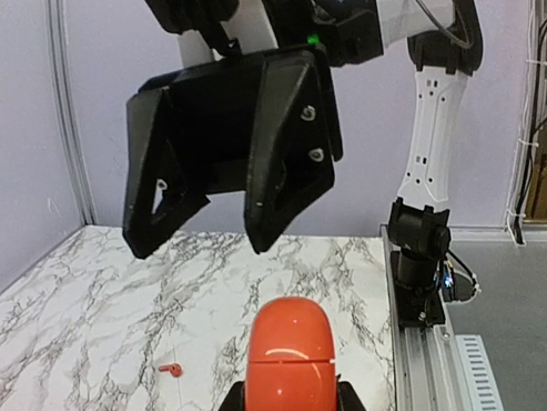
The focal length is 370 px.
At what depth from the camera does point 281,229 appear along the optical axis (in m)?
0.136

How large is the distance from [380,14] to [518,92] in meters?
0.499

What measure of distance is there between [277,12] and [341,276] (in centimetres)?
46.5

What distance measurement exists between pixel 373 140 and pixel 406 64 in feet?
0.526

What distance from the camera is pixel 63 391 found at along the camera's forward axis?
393 millimetres

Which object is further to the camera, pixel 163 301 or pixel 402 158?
pixel 402 158

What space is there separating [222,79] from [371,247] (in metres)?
0.575

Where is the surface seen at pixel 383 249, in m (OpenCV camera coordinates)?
(0.204, 0.082, 0.674)

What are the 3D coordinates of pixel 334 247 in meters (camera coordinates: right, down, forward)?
(0.115, 0.078, 0.697)

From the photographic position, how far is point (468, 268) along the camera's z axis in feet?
1.941

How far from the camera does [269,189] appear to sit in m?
0.122

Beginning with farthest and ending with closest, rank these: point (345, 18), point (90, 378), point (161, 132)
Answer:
point (90, 378) > point (345, 18) > point (161, 132)

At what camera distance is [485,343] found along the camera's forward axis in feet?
1.402

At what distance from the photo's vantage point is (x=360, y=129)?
69.8 cm

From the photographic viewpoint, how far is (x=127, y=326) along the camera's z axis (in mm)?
518

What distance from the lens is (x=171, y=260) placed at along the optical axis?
0.690 meters

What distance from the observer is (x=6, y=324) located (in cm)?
50.8

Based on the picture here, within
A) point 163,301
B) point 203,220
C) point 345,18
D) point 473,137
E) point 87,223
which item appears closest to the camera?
point 345,18

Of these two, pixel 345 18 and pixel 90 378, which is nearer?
pixel 345 18

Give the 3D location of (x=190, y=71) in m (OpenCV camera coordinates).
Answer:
(-0.041, -0.066, 0.174)

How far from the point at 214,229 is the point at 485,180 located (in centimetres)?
59.1

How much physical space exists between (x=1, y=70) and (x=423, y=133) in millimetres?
797

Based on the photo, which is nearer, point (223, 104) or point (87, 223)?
point (223, 104)
